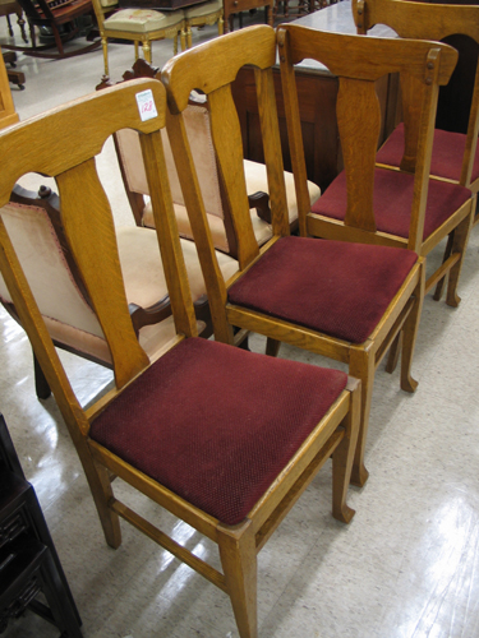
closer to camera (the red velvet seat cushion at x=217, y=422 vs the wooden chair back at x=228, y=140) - the red velvet seat cushion
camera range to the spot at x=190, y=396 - 5 ft
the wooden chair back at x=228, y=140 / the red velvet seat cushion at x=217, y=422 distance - 2 ft
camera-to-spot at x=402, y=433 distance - 6 ft
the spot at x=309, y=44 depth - 6 ft
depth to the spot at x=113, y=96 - 4 ft
